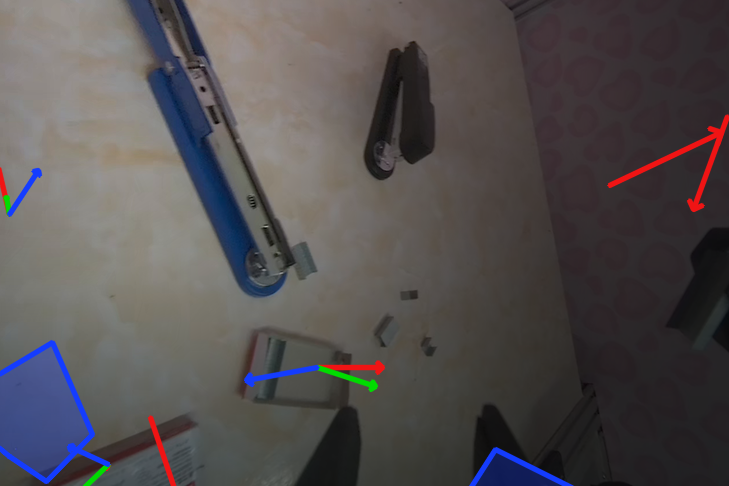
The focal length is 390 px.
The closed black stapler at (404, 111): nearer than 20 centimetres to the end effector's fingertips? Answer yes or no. No.
